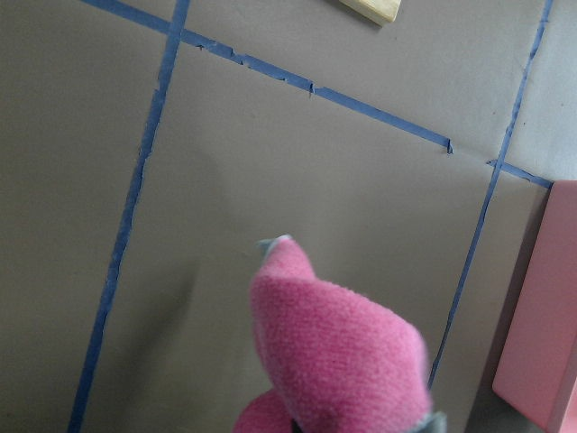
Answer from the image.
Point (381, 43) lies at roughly 40.6 cm from the camera.
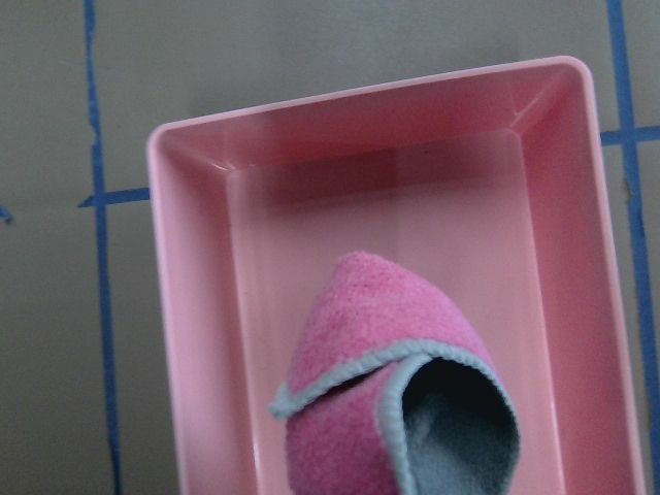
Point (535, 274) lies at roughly 34.4 cm from the camera.
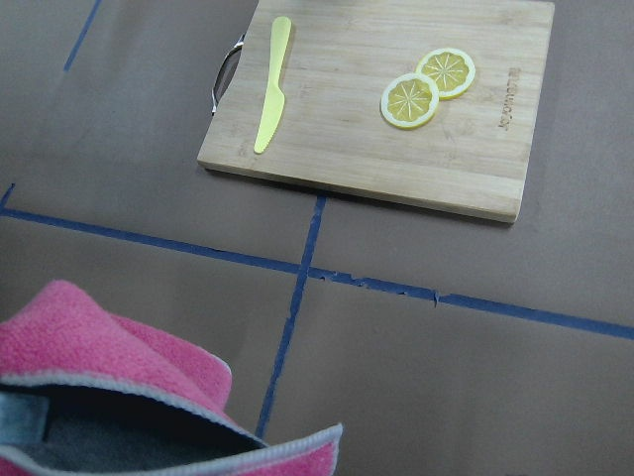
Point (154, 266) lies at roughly 48.4 cm from the camera.
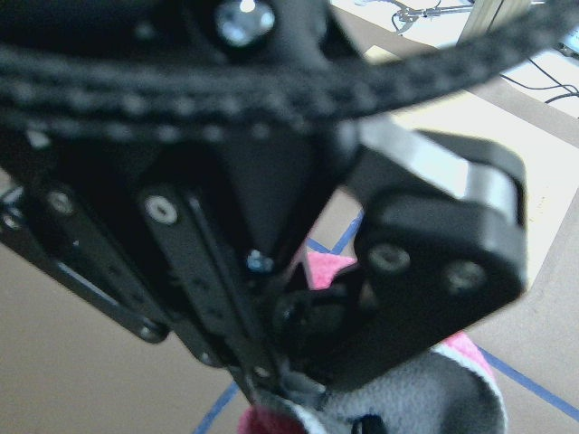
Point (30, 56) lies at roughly 6.0 cm from the camera.
